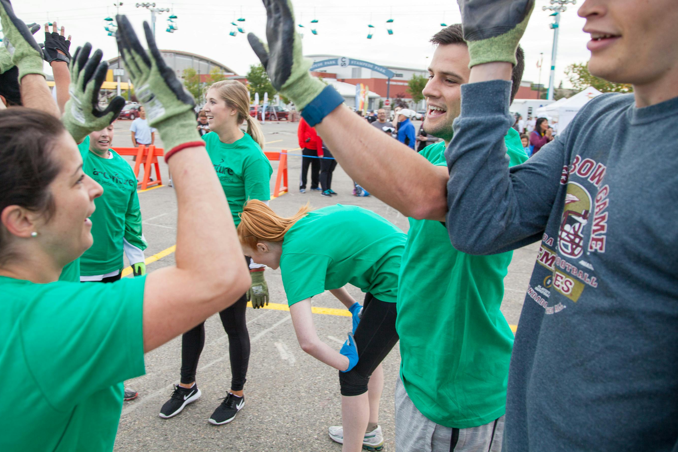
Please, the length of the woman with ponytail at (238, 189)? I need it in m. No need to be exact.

~1.6 meters

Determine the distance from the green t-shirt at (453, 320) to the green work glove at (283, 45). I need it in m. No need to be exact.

~0.8 meters

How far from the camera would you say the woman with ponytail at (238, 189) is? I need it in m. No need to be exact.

~2.6 meters

